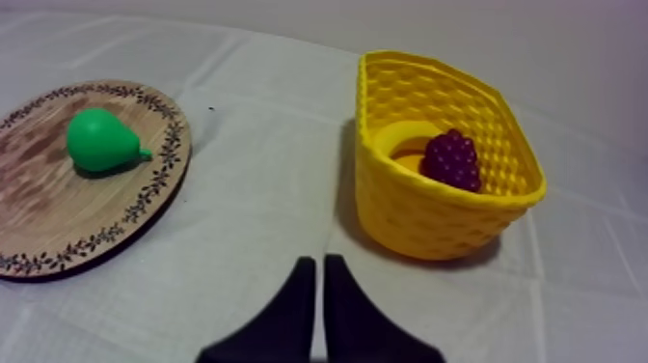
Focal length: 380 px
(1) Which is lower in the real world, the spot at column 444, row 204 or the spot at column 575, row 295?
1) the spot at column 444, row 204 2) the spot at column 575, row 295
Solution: 2
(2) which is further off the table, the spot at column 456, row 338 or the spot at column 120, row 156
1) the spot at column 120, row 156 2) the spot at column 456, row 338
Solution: 1
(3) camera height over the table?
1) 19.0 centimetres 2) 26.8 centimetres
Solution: 2
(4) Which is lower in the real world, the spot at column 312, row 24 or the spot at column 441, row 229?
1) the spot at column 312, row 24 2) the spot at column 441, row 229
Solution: 1
